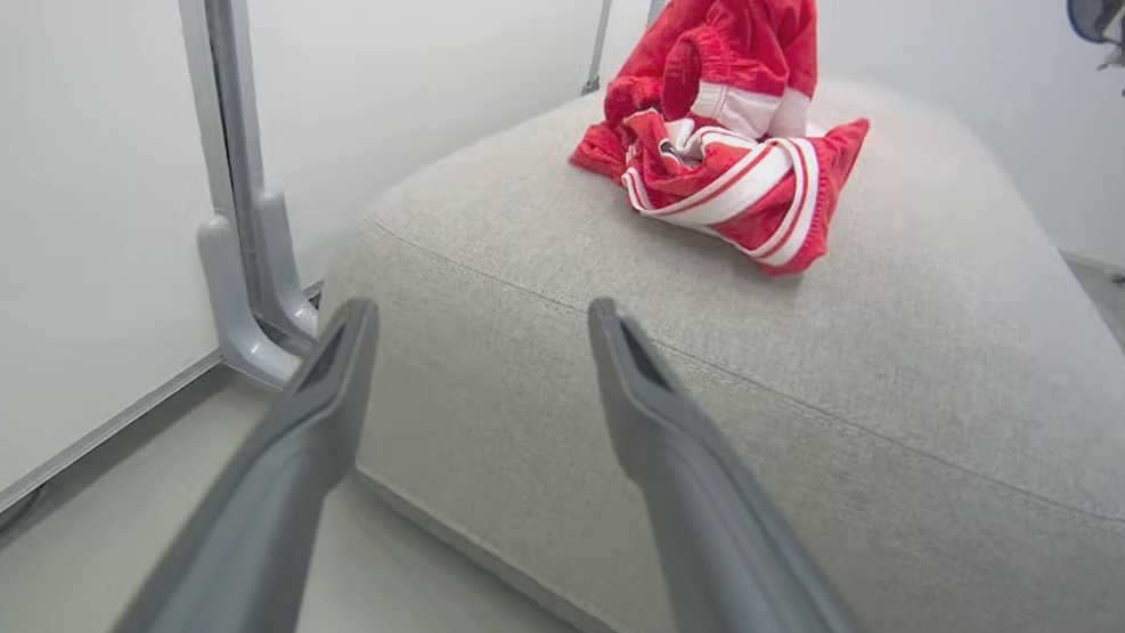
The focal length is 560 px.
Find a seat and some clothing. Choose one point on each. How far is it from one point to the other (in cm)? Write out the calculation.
Seat: pixel (797, 371), depth: about 29.1 cm
Clothing: pixel (730, 156), depth: about 31.7 cm
Difference across the image: about 12.0 cm
Depth difference = 31.7 - 29.1 = 2.6 cm
Total distance = sqrt(difference across the image^2 + depth difference^2) = sqrt(12.0^2 + 2.6^2) = 12.3 cm
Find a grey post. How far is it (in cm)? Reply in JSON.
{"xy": [228, 168], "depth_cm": 58.4}
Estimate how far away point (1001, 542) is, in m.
0.243
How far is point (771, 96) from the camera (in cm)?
33.8
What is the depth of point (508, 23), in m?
1.000
